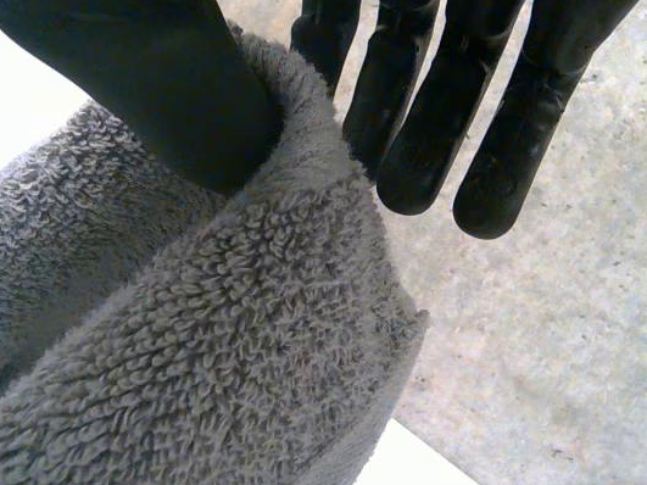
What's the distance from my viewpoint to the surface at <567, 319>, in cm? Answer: 65.1cm
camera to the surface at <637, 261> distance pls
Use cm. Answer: 61.7cm
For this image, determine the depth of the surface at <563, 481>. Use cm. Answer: 65.4cm
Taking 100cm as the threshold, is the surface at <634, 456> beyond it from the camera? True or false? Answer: false
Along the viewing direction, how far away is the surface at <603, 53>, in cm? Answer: 62.7cm
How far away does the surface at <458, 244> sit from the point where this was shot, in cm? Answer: 70.8cm
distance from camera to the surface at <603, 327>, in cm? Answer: 63.4cm
